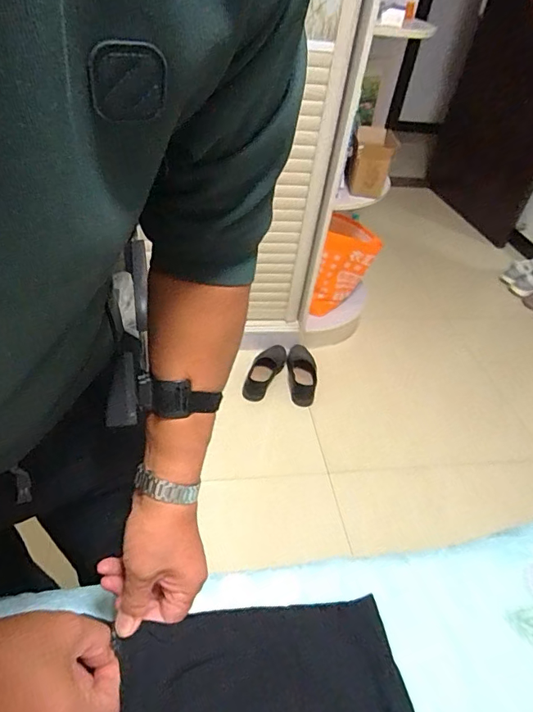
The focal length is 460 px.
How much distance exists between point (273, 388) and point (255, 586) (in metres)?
1.06

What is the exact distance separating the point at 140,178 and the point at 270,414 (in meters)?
1.39

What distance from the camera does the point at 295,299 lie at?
1.76 meters

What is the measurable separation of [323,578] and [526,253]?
248.0 centimetres

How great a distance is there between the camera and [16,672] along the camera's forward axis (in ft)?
1.09

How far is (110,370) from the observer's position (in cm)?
43.1

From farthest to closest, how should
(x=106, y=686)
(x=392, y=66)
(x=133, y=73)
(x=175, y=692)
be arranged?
(x=392, y=66), (x=175, y=692), (x=106, y=686), (x=133, y=73)

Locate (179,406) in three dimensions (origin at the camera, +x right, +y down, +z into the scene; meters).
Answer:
(-0.082, 0.047, 0.430)

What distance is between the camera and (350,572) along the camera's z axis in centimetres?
63.2

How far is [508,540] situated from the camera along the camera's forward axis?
680 millimetres

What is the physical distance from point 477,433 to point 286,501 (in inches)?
34.31

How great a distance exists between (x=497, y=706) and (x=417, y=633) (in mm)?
97

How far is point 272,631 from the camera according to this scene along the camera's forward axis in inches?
20.91

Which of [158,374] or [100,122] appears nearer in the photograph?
[100,122]

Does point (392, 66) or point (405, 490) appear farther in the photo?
point (392, 66)

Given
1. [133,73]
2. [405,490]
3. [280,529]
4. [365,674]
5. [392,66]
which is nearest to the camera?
[133,73]

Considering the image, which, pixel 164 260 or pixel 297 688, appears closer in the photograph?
pixel 164 260

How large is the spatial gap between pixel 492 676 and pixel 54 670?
0.47 meters

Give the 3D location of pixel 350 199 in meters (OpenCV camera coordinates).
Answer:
(0.294, -0.554, 1.622)

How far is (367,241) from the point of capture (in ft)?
5.96

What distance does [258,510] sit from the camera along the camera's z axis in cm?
141.7

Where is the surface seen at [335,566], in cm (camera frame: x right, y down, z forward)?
(9.3, 28.6, 63.7)

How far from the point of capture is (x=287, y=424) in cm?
159.0
